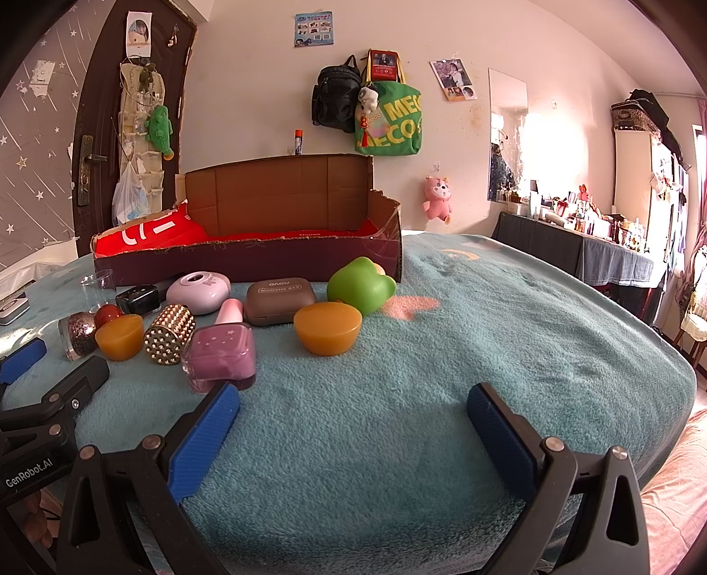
Question: Does the camera see point <324, 322> from a shorter distance than point <276, 378>?
Answer: no

Question: Does the camera see point <472, 113> from a shorter distance than point <231, 467>?
Answer: no

Question: Does the camera see point <277, 272> from a shorter distance than point <206, 168>?
Answer: yes

Question: Determine whether point <550, 403> is located at a distance greater than 4 centimeters from the camera.
Answer: yes

Question: What distance separates point <231, 467> from point <276, 378>?
Answer: roughly 5.3 centimeters

